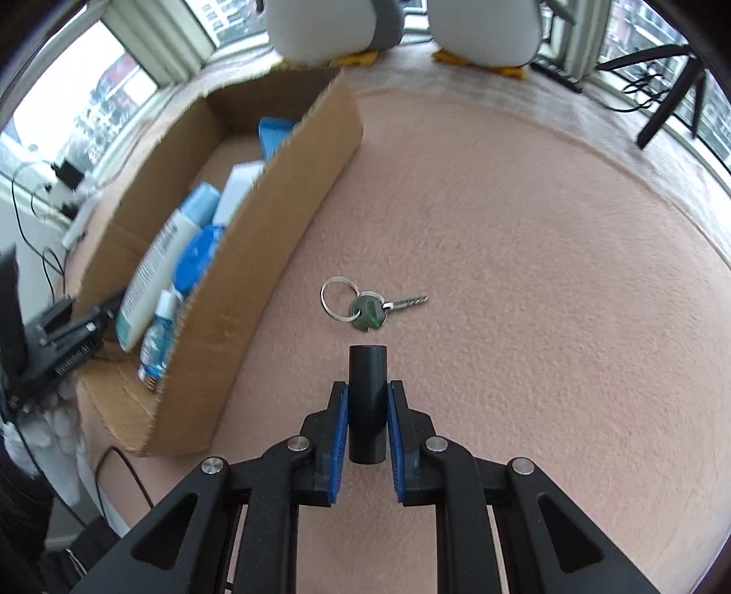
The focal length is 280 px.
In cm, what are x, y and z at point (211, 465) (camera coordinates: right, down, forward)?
(-4.5, 4.2, 6.4)

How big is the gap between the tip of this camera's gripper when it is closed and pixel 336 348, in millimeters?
37

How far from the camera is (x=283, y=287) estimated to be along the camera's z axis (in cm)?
17.0

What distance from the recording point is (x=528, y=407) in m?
0.128

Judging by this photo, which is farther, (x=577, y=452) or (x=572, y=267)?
(x=572, y=267)

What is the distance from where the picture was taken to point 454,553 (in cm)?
4.1

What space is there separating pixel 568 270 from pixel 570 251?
0.014 m

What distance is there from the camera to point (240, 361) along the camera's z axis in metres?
0.159

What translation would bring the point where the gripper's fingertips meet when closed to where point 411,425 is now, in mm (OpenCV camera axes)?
(13, -1, -41)

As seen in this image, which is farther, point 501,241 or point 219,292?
point 501,241

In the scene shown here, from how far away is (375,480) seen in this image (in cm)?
13.5

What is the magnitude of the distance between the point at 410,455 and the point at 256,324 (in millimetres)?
125

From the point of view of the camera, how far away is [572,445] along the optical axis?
0.383ft

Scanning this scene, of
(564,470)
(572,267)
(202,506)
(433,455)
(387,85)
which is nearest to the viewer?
(202,506)

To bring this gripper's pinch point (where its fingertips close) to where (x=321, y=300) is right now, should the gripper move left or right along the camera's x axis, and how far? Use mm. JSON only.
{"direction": "left", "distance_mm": 27}

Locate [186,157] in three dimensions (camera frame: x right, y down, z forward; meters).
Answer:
(-0.171, -0.152, 0.195)

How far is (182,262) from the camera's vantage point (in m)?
0.155

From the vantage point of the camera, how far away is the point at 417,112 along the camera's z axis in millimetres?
187

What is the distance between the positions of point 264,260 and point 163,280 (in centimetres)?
9.3

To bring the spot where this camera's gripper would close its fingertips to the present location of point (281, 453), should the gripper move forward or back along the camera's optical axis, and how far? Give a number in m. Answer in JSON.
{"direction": "back", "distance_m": 0.057}

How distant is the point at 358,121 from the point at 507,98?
0.494 ft

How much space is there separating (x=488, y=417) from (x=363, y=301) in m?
0.093

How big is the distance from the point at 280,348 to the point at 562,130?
0.935 ft

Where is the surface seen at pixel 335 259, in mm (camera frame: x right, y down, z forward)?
(-19, -35, 168)

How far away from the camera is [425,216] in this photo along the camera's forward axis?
163 mm

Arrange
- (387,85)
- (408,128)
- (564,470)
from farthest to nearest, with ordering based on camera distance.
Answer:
(387,85) > (408,128) > (564,470)

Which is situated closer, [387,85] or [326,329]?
[326,329]
